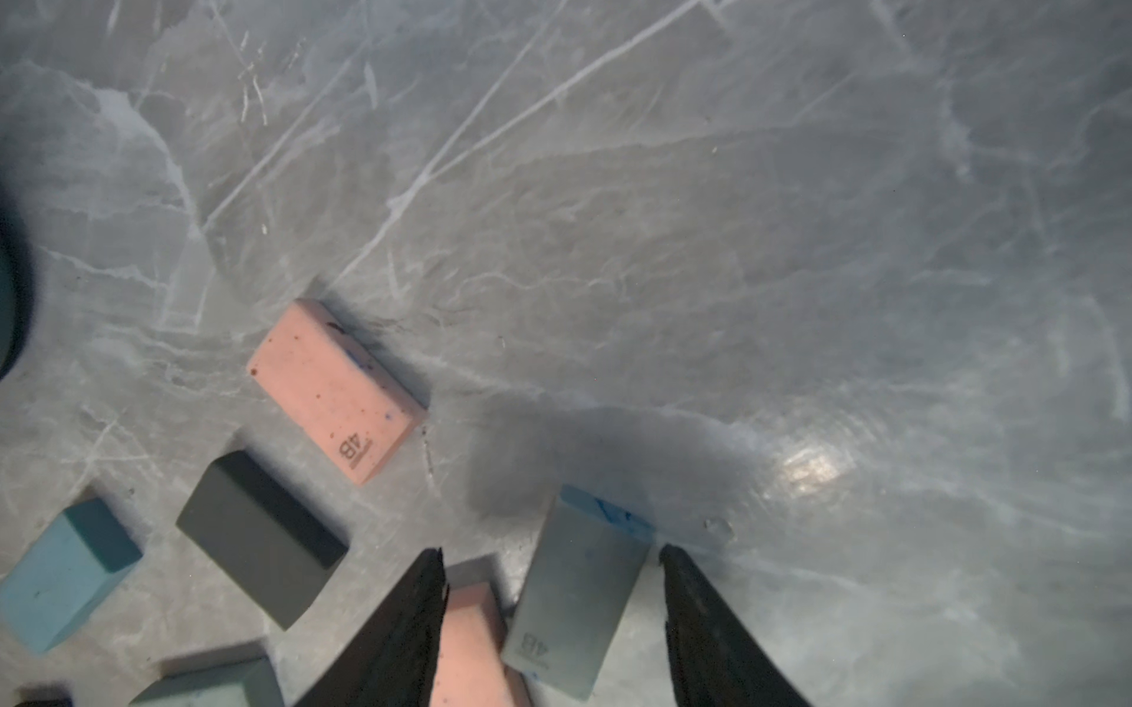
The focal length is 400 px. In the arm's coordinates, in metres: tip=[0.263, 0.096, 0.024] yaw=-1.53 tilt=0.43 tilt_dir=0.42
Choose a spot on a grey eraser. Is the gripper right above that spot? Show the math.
Grey eraser: at (575, 600)
Spot straight below the gripper: (559, 557)
Offset right in the image: about 0.004 m
Offset up in the image: about -0.010 m
Image right, in the arm's axes = (cos(yaw), sin(yaw)) = (cos(-1.53), sin(-1.53)) = (0.041, -0.999)
Image up, in the arm's axes = (-sin(yaw), cos(yaw)) = (0.999, 0.041)
Move = offset right * image right + offset up * image up = 0.004 * (0.041, -0.999) + (-0.010) * (0.999, 0.041) = (-0.010, -0.004) m
Goal = tip + move = (0.263, 0.096) + (-0.010, -0.004) = (0.253, 0.092) m
Length of the move = sqrt((-0.010)^2 + (-0.004)^2) = 0.011 m
Lined up (within 0.02 m)? 0.011 < 0.02, so yes
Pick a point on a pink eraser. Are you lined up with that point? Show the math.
Pink eraser: at (472, 644)
Spot straight below the gripper: (559, 557)
Offset right in the image: about -0.023 m
Offset up in the image: about -0.024 m
Image right, in the arm's axes = (cos(yaw), sin(yaw)) = (cos(-1.53), sin(-1.53)) = (0.041, -0.999)
Image up, in the arm's axes = (-sin(yaw), cos(yaw)) = (0.999, 0.041)
Move = offset right * image right + offset up * image up = -0.023 * (0.041, -0.999) + (-0.024) * (0.999, 0.041) = (-0.025, 0.022) m
Goal = tip + move = (0.263, 0.096) + (-0.025, 0.022) = (0.238, 0.118) m
Length of the move = sqrt((-0.025)^2 + 0.022^2) = 0.033 m
Lined up (within 0.02 m)? 0.033 >= 0.02, so no
